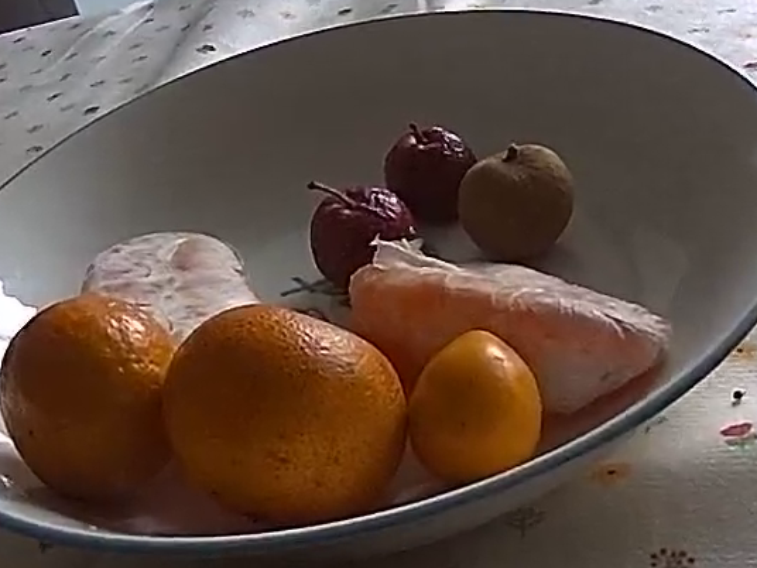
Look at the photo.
The white bowl at (684,166) is the destination. Which way should the smaller orange at (79,383) be pushed: left or right? -> right
Which side of the image would the smaller orange at (79,383) move toward on its way to the brown round fruit at (519,198), the left or the right? -> right
Based on the image, is the brown round fruit at (519,198) more than 6cm across? (yes/no) -> no
Quick one: in the image, is the smaller orange at (79,383) down or up from the white bowl at (684,166)? -> down
